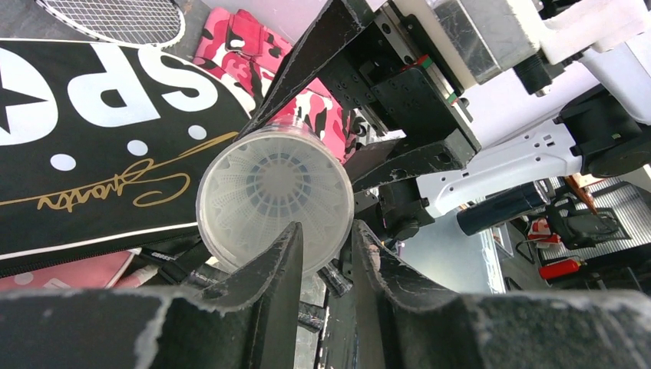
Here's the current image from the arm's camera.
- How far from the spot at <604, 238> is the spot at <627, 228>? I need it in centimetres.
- A straight line from the spot at <627, 228> to the spot at <604, 238> would be 22 centimetres long.
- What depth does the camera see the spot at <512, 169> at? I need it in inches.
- The spot at <512, 169> appears at a camera distance of 17 inches.
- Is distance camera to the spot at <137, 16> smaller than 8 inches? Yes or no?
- no
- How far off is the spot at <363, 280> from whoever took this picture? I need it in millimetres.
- The spot at <363, 280> lies at roughly 93 millimetres from the camera.
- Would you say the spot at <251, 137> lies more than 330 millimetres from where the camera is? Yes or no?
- no
